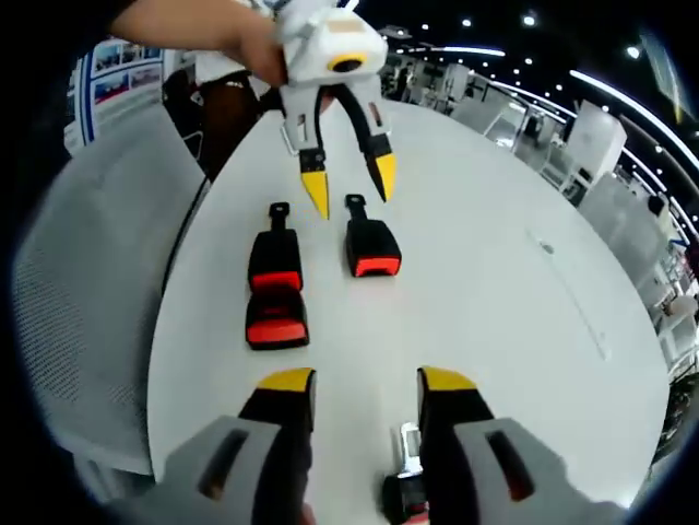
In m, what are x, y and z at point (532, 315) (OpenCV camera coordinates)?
(0.226, 0.060, 0.231)

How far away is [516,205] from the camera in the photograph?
443mm

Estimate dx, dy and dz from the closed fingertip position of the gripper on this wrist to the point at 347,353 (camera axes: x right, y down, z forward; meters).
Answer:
(-0.012, 0.009, 0.058)

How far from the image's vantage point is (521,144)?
3.67 m

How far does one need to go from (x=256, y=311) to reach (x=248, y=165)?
35.4cm

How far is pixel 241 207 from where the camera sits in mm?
297

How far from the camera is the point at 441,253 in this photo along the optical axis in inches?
11.11

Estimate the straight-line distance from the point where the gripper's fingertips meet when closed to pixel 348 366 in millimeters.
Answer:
54

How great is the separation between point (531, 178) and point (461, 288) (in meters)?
0.81

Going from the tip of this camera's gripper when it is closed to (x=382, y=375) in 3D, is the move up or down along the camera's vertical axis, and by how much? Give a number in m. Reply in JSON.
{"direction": "down", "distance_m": 0.025}

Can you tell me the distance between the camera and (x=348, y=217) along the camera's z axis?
12.06 inches

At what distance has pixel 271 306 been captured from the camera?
16.8 cm

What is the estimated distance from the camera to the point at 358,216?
29.7 cm

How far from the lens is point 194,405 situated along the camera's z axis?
5.03 inches

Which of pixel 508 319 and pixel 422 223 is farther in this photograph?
pixel 422 223

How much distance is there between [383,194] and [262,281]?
0.454 feet

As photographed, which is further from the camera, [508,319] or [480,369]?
[508,319]

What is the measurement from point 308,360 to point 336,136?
0.57 meters

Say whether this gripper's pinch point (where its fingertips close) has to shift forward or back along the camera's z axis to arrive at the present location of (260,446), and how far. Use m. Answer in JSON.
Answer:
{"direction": "back", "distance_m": 0.078}

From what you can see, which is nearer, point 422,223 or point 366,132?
point 366,132

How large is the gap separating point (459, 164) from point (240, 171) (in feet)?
1.77

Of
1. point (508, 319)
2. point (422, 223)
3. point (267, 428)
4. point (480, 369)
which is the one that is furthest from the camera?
point (422, 223)

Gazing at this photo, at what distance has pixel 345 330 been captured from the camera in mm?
197

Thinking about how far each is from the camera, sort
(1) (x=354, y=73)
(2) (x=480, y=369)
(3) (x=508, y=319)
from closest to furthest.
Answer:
(1) (x=354, y=73) < (2) (x=480, y=369) < (3) (x=508, y=319)

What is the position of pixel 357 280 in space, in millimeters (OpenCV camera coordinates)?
(1, 12, 236)

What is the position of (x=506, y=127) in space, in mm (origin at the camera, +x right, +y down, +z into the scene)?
(3589, -3400, 3924)

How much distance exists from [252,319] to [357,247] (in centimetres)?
12.1
